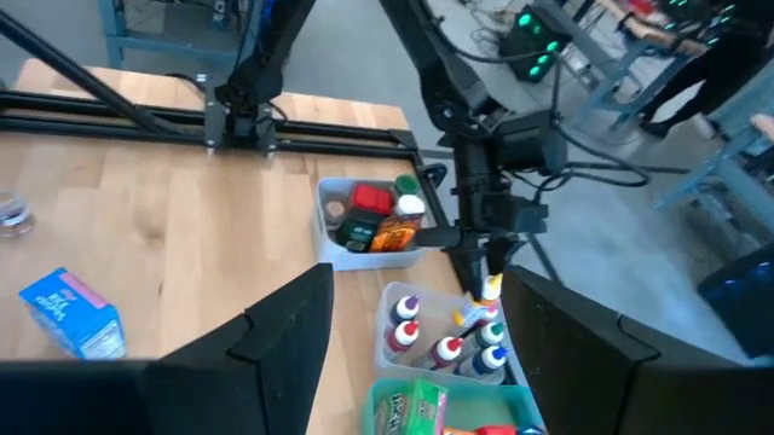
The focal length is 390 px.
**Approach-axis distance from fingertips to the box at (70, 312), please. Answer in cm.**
21.5

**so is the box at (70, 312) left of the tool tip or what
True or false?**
True

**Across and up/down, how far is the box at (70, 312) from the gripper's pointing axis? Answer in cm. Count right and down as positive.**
-30.8, 16.0

